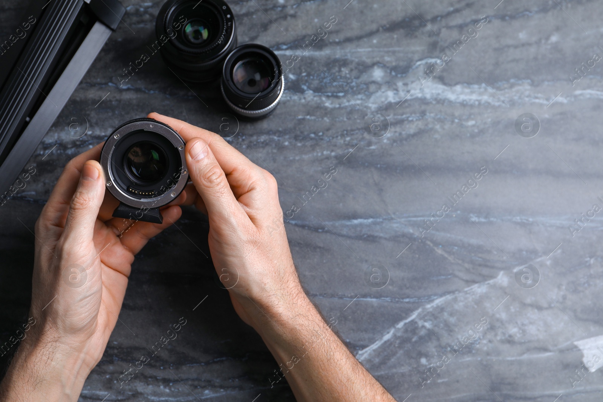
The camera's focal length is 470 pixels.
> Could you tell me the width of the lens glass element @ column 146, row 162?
3.4 cm
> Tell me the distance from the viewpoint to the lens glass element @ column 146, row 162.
36.5 cm
